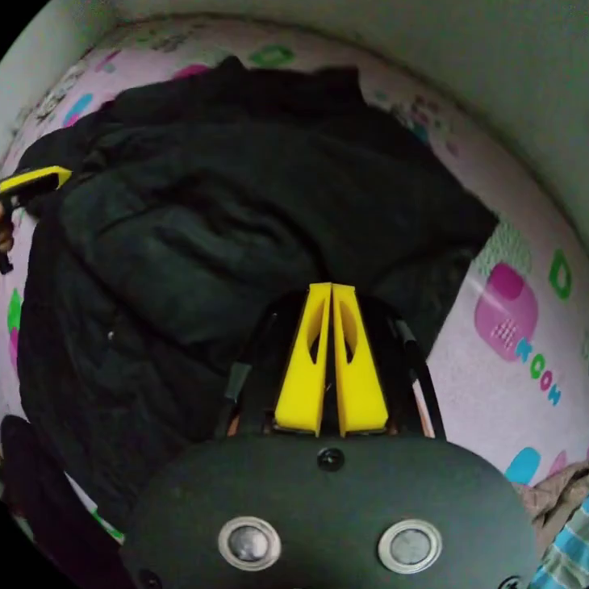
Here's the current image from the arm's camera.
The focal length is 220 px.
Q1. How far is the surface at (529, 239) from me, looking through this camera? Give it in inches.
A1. 9.1

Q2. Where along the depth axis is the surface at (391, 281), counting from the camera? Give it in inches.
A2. 7.2

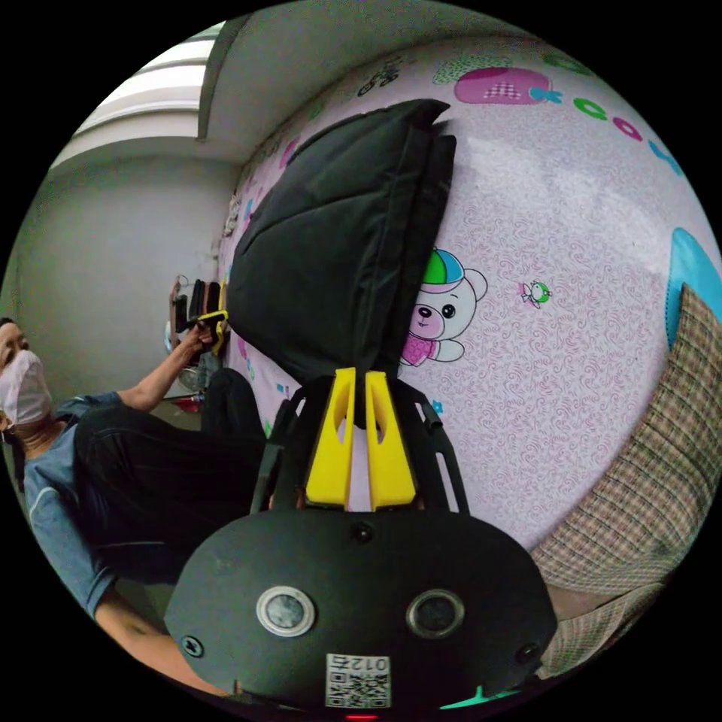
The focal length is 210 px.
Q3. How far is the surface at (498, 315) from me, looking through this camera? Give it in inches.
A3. 6.3

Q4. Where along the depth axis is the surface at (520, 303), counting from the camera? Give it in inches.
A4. 5.6

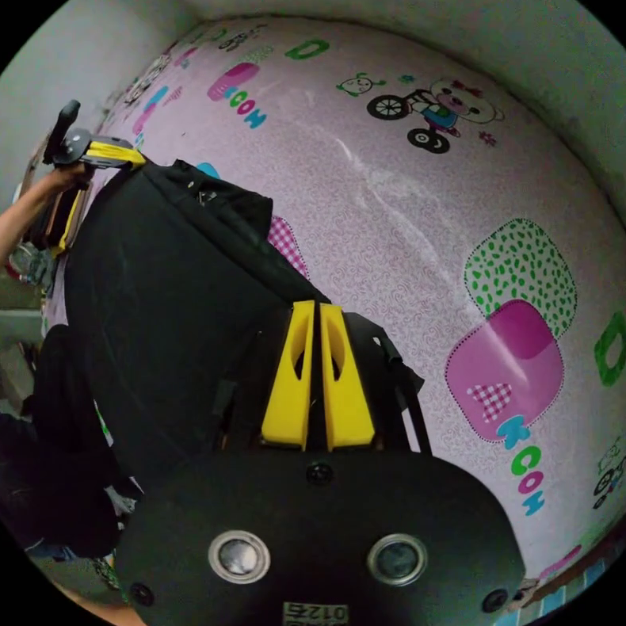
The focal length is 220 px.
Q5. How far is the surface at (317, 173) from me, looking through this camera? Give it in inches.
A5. 9.0

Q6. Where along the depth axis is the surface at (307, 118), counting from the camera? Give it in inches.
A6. 9.2

